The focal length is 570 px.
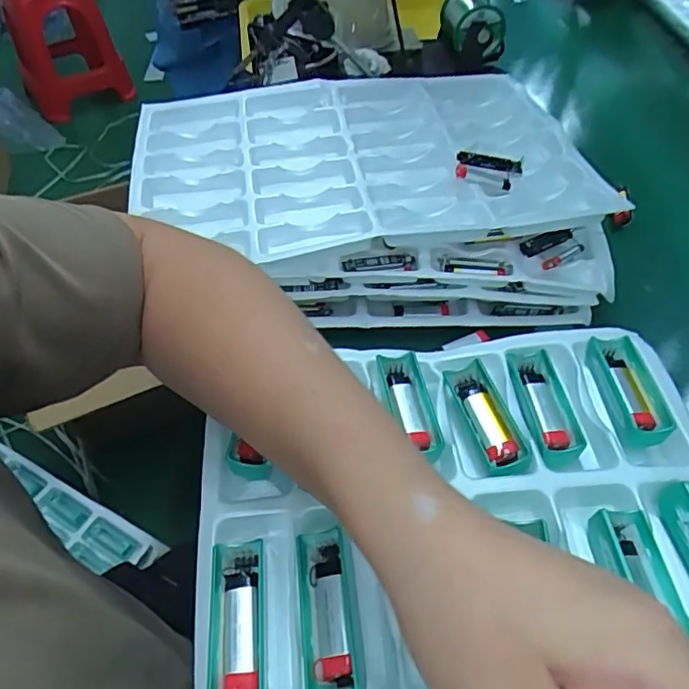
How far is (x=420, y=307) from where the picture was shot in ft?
1.873

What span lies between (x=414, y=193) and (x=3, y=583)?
19.40 inches

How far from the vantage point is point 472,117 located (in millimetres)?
682

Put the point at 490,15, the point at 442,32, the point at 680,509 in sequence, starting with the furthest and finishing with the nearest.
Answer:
the point at 442,32 → the point at 490,15 → the point at 680,509

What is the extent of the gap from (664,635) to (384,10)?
93.4 cm

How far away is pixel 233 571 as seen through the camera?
31.1cm

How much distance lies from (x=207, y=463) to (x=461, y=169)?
0.399m

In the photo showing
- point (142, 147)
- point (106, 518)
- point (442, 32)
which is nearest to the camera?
point (142, 147)

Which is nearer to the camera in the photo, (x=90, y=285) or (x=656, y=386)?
(x=90, y=285)

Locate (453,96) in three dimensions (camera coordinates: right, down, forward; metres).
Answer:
(0.135, -0.307, 0.712)

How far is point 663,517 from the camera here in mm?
334

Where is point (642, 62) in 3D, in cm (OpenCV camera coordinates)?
(61.4, -58.1, 118.5)

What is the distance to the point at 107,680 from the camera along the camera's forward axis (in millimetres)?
281

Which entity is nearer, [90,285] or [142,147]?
[90,285]

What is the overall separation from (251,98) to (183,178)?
0.163m

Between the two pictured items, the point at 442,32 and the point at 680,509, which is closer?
the point at 680,509

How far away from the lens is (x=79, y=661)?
255mm

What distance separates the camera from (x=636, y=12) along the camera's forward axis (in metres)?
1.201

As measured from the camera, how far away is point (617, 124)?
106.3 cm

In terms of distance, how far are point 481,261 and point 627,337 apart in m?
0.184

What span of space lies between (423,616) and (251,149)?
1.830 feet

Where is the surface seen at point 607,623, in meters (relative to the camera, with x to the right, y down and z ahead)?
(0.078, 0.083, 0.172)

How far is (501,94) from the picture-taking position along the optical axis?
27.41 inches
